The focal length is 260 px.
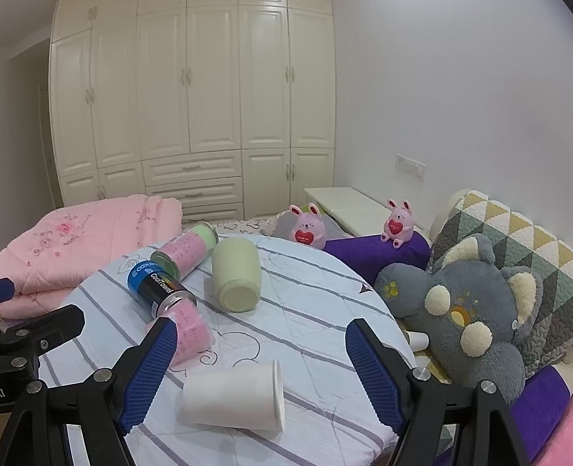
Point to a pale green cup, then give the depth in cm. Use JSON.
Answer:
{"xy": [236, 275], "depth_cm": 35.3}

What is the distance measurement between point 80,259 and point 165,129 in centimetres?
133.7

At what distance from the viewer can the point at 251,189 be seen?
213.6 cm

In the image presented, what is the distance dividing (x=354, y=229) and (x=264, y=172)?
1.092m

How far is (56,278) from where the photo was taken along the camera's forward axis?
2.153 feet

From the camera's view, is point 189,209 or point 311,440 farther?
point 189,209

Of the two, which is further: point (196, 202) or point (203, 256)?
point (196, 202)

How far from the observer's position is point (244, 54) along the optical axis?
1668 millimetres

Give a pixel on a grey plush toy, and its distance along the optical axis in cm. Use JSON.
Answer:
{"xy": [466, 315], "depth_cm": 57.5}

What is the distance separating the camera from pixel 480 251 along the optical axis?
63.4 centimetres

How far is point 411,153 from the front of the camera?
4.246 ft

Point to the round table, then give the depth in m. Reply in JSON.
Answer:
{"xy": [307, 451], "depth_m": 0.180}

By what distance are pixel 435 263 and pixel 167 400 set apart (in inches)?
35.15

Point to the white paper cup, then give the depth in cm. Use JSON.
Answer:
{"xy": [234, 394], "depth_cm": 18.4}

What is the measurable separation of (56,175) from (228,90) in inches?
104.83

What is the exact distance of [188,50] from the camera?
1526 millimetres

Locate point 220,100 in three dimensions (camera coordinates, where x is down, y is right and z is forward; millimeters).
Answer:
(-1013, -475, 1778)

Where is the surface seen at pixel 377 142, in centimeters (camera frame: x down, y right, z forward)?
(-59.6, 60.1, 158.5)

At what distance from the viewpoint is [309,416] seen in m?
0.217

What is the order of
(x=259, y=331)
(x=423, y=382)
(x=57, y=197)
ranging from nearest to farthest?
(x=423, y=382), (x=259, y=331), (x=57, y=197)

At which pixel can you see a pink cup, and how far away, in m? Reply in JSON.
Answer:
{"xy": [188, 333], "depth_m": 0.264}

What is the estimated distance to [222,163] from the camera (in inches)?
78.10
